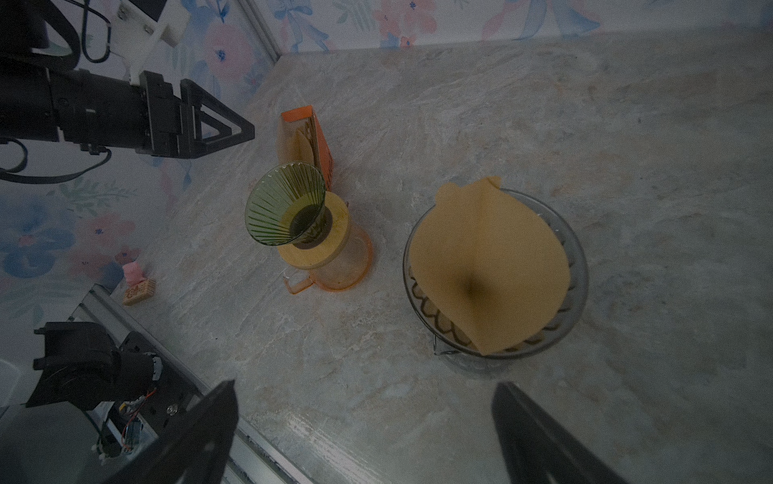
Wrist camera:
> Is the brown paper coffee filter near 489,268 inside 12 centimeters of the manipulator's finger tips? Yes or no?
no
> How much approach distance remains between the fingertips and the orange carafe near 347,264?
27.2 centimeters
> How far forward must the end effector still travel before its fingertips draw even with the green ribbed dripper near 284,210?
24.4 centimeters
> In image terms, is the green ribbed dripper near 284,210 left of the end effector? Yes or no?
yes
